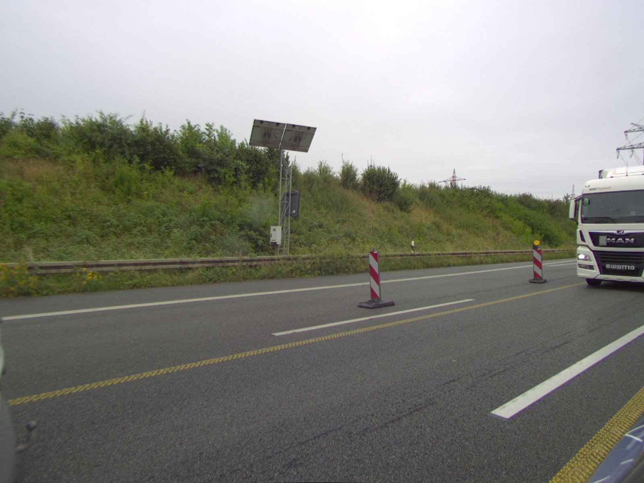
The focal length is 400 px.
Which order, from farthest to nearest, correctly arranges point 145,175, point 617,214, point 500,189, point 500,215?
1. point 500,189
2. point 500,215
3. point 145,175
4. point 617,214

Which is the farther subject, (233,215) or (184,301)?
(233,215)

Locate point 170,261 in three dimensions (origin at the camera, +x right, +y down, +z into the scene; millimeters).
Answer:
(-4727, 606, 12410)

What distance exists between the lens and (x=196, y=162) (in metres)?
23.3

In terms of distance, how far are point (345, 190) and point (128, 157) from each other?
562 inches

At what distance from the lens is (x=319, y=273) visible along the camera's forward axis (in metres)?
15.9

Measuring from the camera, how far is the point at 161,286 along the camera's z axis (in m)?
11.4

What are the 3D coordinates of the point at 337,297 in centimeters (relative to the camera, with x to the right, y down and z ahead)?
(40, 134, 996)

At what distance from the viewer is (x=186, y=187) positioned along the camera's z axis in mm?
21132

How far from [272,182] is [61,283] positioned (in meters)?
15.6

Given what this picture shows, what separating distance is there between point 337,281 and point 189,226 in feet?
26.4

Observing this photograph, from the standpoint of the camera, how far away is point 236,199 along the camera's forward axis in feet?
69.0

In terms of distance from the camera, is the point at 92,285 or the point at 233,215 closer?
the point at 92,285

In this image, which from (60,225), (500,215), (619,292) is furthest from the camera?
(500,215)

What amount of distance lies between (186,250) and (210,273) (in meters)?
3.70

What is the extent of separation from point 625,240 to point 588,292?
231 cm

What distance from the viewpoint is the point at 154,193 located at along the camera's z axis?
763 inches

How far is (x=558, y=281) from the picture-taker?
14200 millimetres

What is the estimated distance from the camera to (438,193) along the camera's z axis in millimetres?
39167

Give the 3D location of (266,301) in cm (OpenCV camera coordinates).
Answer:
(-126, 132, 913)

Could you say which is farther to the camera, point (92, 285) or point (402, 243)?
point (402, 243)

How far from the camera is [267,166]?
25565mm

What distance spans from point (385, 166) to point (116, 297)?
90.3 ft
